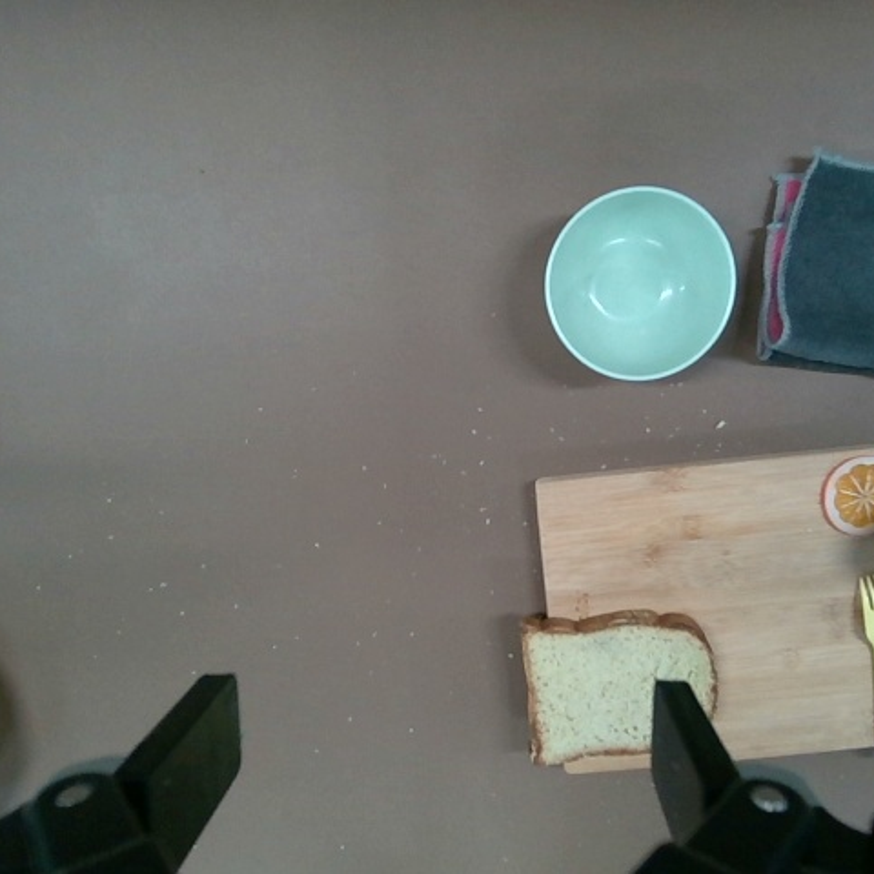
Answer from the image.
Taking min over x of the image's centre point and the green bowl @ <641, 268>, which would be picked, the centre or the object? the centre
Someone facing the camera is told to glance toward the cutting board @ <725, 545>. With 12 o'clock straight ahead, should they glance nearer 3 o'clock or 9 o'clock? 9 o'clock
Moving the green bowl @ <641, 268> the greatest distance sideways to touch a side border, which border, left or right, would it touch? left
